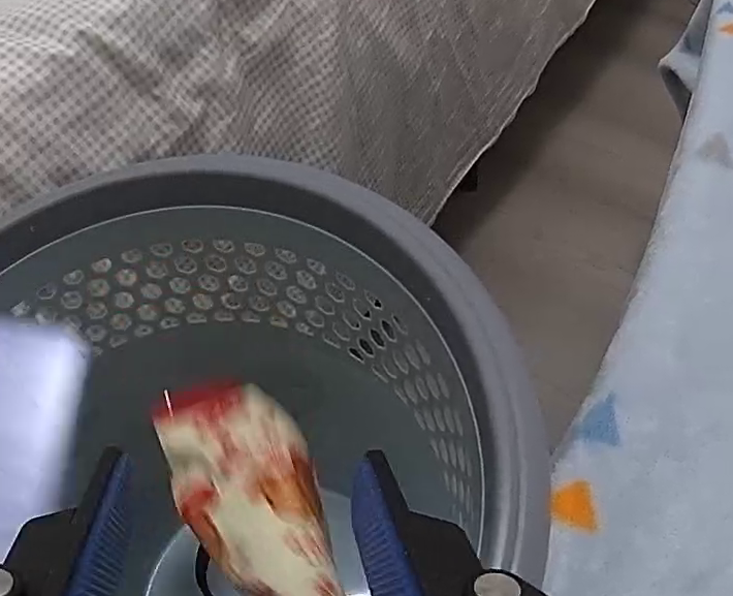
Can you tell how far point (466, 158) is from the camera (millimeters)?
700 mm
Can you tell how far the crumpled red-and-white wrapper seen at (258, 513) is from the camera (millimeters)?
179 mm
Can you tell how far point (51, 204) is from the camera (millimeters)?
235 mm
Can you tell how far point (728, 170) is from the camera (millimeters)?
238 mm
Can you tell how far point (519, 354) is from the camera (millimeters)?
169 mm
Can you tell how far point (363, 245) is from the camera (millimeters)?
214 mm
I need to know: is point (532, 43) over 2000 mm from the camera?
no
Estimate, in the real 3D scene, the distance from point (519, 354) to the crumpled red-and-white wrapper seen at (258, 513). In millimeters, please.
88 mm
